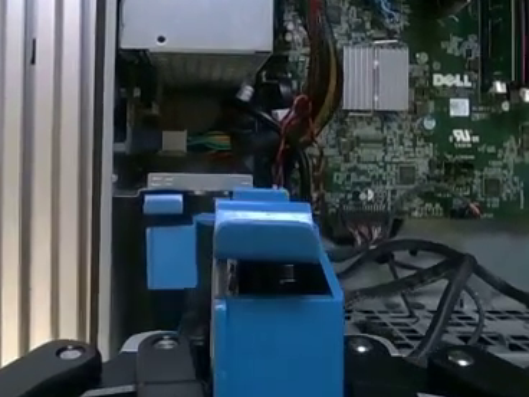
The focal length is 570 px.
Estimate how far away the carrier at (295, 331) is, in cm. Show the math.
True span ≈ 2.5 cm
Edges: (210, 331), (344, 331)
Span in pixels = 344 - 210 = 134 px
Depth = focal length * true span / span in pixels = 570 * 2.5 / 134 = 10.6 cm
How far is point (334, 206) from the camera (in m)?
0.376
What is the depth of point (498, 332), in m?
0.329
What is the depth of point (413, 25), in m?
0.381
